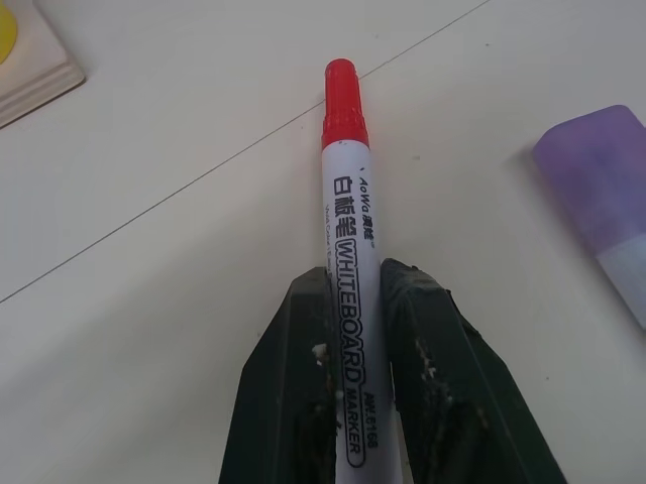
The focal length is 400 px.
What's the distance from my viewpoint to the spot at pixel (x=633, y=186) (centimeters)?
10.1 centimeters.
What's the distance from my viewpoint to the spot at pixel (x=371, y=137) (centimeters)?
13.3 centimeters.
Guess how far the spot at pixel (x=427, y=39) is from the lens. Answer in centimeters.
14.9 centimeters.
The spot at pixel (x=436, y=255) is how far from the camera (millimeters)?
113 millimeters.
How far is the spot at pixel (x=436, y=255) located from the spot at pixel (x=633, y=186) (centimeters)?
5.2 centimeters.
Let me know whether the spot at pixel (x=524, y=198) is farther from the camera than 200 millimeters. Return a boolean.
False
